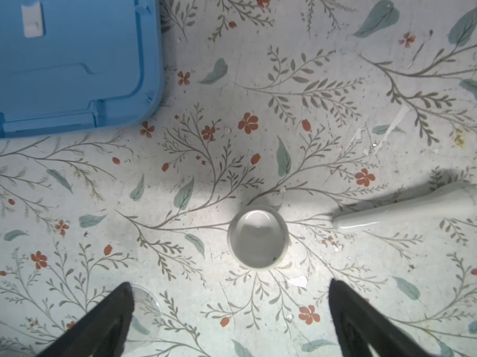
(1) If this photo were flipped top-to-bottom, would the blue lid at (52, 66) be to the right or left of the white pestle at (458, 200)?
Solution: Left.
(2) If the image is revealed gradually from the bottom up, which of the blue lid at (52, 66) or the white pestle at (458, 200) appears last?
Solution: The blue lid.
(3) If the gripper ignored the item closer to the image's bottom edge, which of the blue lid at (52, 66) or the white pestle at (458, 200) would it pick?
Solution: The blue lid.
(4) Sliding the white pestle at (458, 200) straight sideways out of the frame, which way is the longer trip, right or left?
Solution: Left.
